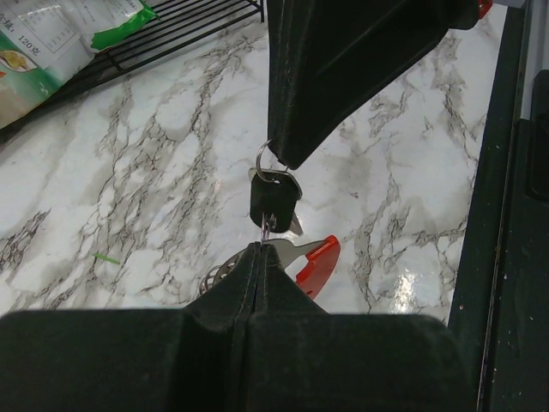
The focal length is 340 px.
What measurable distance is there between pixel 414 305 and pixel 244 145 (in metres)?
0.230

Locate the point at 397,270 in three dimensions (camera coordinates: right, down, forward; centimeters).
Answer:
(10.7, 5.4, 29.7)

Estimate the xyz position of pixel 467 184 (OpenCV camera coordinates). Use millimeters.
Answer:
(196, -27, 342)

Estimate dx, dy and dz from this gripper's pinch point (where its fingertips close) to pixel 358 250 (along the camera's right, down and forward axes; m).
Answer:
(0.081, 0.018, 0.157)

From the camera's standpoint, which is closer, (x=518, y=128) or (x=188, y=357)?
(x=188, y=357)

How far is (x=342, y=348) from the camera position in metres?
0.032

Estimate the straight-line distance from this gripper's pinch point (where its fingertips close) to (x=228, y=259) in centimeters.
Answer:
13.8

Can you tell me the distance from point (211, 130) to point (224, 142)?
0.078 ft

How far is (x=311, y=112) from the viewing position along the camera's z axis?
0.128 m

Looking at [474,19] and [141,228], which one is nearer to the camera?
[474,19]

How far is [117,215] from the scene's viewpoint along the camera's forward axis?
323 mm

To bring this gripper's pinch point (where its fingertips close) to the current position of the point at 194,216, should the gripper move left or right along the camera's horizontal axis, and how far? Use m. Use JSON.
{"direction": "left", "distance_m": 0.073}

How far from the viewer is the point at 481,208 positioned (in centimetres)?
33.0

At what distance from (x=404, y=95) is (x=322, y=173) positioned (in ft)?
0.518

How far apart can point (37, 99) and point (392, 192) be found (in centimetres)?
38.3

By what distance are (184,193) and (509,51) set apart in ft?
1.540

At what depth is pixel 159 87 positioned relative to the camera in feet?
1.348

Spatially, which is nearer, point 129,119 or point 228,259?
point 228,259

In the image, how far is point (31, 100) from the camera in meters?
0.348

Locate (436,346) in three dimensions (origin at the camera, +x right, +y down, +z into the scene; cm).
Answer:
(1.5, 1.3, 3.2)

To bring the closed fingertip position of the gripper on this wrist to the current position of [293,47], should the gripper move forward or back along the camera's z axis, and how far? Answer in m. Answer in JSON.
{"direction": "back", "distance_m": 0.035}

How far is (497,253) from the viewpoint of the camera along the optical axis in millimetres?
308

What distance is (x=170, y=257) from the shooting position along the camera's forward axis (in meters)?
0.302

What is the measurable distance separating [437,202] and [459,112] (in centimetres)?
13.7

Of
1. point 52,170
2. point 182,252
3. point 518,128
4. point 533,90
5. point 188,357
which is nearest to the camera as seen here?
point 188,357

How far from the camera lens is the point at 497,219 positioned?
0.325 metres

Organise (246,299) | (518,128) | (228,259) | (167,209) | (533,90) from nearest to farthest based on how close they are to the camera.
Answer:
(246,299), (228,259), (167,209), (518,128), (533,90)
